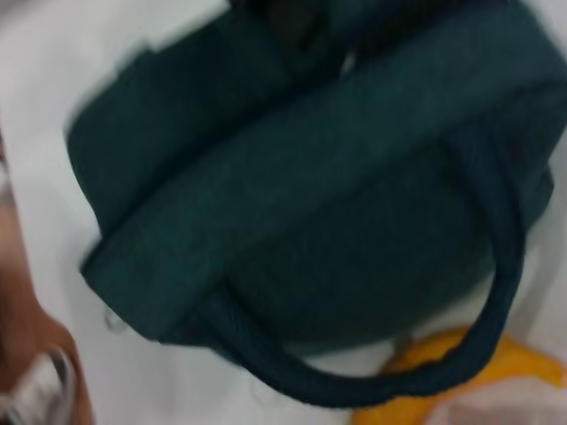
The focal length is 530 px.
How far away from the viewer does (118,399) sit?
391 millimetres

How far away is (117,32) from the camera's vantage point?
58.3 cm

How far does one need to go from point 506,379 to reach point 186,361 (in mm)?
212

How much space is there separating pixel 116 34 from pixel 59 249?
0.829 feet

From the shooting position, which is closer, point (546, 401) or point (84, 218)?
point (546, 401)

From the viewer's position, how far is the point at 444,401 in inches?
12.08

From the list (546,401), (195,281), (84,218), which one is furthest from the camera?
(84,218)

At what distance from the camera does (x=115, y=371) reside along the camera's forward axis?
1.315ft

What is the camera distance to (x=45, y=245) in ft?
1.55

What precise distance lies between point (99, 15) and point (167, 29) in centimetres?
10.5

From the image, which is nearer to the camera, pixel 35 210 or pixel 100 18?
pixel 35 210

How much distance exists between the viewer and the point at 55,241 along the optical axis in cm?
47.3

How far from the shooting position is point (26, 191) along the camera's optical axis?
0.51 meters

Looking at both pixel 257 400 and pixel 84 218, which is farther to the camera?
pixel 84 218

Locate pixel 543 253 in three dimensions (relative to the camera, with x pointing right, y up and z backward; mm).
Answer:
(156, -24, -332)

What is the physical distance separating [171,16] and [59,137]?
171 millimetres

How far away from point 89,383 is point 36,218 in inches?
6.76

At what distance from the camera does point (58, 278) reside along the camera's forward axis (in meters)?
0.45

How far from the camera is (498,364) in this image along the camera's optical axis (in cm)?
30.5

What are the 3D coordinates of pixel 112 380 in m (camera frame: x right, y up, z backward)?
(-0.130, -0.122, -0.398)

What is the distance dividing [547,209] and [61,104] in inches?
18.27

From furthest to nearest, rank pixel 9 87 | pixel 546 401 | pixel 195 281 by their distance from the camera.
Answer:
1. pixel 9 87
2. pixel 546 401
3. pixel 195 281

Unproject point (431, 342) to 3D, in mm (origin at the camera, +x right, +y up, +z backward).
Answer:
(85, -77, -323)
